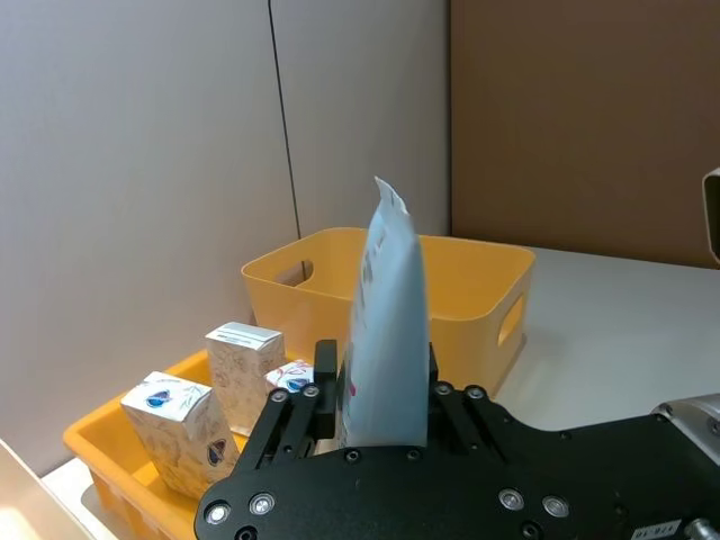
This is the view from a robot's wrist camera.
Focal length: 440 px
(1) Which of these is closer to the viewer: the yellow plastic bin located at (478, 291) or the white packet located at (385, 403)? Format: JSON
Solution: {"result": "white packet"}
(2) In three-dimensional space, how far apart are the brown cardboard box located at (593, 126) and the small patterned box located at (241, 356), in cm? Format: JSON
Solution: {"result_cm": 70.8}
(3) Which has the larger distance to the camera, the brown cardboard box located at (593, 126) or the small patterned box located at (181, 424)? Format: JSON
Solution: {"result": "brown cardboard box"}
